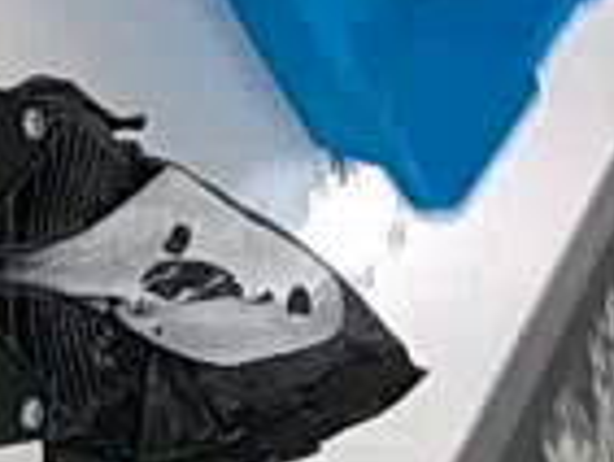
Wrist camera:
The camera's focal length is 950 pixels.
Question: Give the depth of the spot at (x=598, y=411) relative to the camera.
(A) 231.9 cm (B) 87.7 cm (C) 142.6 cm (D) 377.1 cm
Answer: (A)

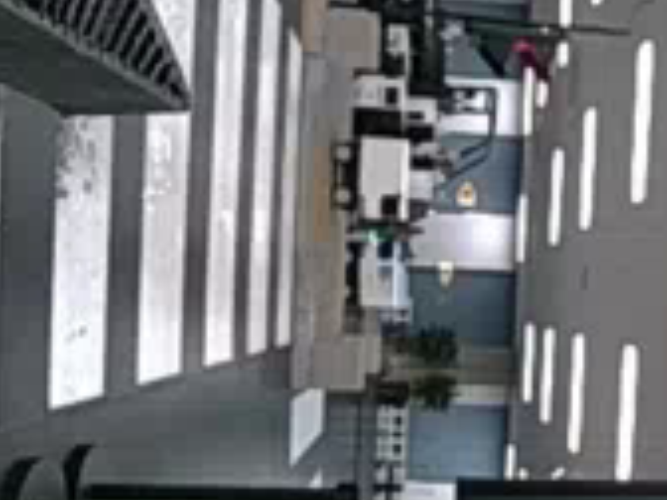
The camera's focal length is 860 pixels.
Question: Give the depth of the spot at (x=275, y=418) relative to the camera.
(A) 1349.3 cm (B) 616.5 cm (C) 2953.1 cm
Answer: (B)

